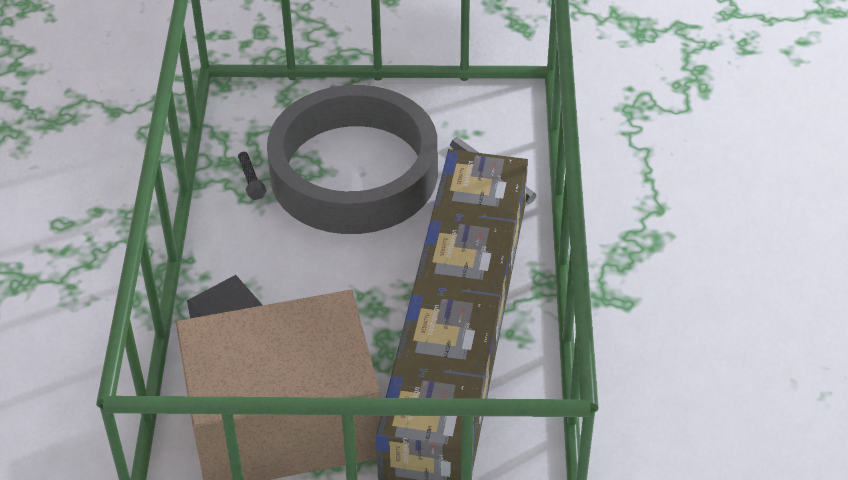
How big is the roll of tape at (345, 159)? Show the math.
Physical size ≈ 9.2 cm
Endpoints: (268, 159), (437, 159)
Size in the image = 437 - 268 = 169 px
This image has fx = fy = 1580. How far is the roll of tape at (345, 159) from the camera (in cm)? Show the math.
Distance = focal length × physical size / size in the image = 1580 × 9.2 / 169 = 86.0 cm
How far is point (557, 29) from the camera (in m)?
0.828
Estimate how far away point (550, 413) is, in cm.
66.1
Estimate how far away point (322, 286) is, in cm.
82.7
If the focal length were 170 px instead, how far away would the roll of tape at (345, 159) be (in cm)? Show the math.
Distance = focal length × physical size / size in the image = 170 × 9.2 / 169 = 9.3 cm
